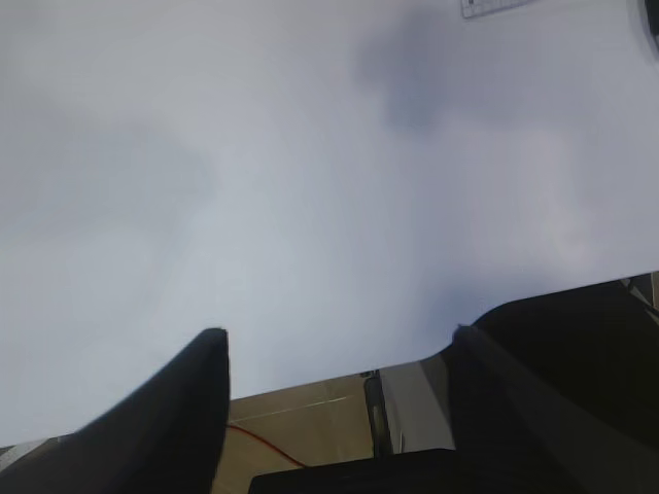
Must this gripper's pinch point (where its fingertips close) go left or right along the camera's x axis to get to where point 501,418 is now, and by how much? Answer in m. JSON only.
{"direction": "right", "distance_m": 0.028}

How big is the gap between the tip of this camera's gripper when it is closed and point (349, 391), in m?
1.20

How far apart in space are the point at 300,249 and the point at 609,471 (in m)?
0.24

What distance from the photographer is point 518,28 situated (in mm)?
280

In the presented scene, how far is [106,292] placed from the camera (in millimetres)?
304

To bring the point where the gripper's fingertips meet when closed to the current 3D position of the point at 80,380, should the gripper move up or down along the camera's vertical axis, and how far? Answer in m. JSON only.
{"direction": "down", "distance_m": 0.061}

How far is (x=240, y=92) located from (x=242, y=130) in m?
0.02

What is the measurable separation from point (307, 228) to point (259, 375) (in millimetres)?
96

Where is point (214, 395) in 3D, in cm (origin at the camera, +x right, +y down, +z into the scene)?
(-2.4, 3.5, 10.6)

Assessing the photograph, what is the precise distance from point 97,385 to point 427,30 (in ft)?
0.94

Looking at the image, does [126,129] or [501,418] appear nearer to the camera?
[501,418]

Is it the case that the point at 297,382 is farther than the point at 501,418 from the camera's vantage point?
Yes

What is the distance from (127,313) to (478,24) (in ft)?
0.86

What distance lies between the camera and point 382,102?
0.939 ft

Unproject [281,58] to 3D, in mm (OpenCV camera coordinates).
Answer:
(-27, -96, 283)

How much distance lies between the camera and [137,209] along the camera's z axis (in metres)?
0.30

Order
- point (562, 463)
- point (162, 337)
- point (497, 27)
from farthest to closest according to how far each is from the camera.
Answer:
point (162, 337) → point (497, 27) → point (562, 463)

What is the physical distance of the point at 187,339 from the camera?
1.012 ft

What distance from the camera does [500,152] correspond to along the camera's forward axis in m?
0.29

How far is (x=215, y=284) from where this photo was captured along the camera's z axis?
303 mm

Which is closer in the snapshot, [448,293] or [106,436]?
[106,436]

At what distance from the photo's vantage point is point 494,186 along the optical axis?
293 millimetres

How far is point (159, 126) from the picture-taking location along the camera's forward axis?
289 millimetres

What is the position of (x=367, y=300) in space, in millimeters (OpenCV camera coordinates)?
(22, 42, 304)

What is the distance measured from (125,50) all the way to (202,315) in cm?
15.7

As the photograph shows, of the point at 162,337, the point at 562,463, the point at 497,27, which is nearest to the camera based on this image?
the point at 562,463

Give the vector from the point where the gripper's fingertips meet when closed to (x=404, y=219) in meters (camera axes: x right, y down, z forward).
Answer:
(0.041, -0.038, 0.176)
